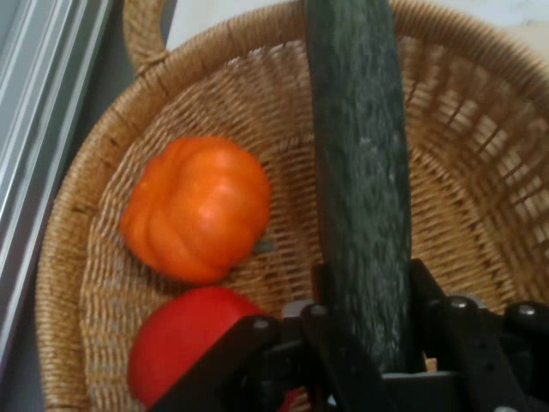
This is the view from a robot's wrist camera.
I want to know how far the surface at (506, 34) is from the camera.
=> 230 mm
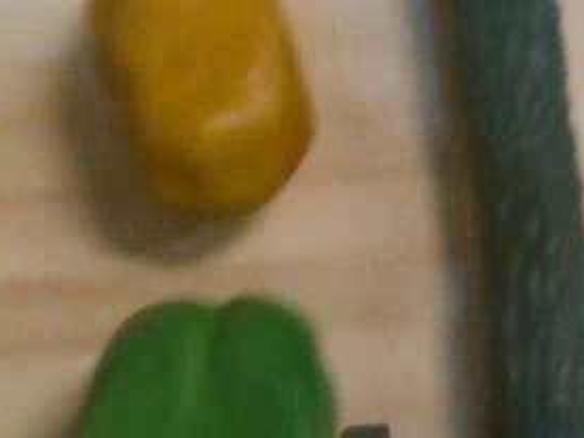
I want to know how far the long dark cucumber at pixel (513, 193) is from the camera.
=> 381 mm
